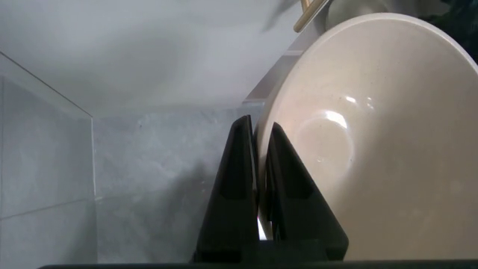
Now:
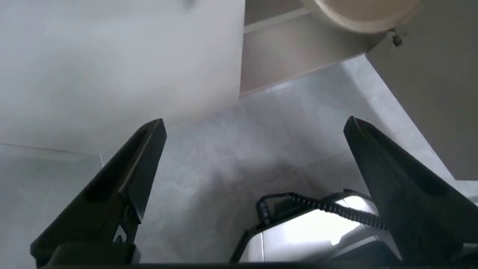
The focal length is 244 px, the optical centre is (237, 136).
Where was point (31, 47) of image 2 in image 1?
[158, 26]
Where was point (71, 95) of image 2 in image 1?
[140, 63]
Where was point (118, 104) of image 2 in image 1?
[160, 81]
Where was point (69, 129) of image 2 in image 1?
[105, 89]
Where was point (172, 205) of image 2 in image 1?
[152, 183]
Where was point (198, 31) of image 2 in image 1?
[257, 48]
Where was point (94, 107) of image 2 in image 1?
[143, 77]
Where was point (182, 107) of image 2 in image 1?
[198, 98]
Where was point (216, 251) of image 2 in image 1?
[183, 233]
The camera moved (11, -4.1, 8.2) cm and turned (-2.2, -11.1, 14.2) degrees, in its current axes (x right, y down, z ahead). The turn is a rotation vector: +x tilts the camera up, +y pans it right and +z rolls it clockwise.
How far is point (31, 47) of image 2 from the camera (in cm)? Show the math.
Match in image 1: (158, 26)
Lens distortion: small
With the camera's turn undone = (158, 26) rotated by (2.2, 11.1, -14.2) degrees = (182, 37)
Disparity in x = 182 - 31 = 151 px
Pixels from centre = 182 - 237 = -55 px
Depth = (focal length · move right - pixels from centre · move ahead) / disparity = (244 · 11 - (-55) · 8.2) / 151 = (2684 - (-451)) / 151 = 3135 / 151 = 20.8 cm
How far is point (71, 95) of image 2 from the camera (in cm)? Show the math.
Match in image 1: (140, 63)
Lens distortion: small
With the camera's turn undone = (140, 63) rotated by (2.2, 11.1, -14.2) degrees = (175, 77)
Disparity in x = 175 - 71 = 104 px
Pixels from centre = 175 - 237 = -62 px
Depth = (focal length · move right - pixels from centre · move ahead) / disparity = (244 · 11 - (-62) · 8.2) / 104 = (2684 - (-508.4)) / 104 = 3192.4 / 104 = 30.7 cm
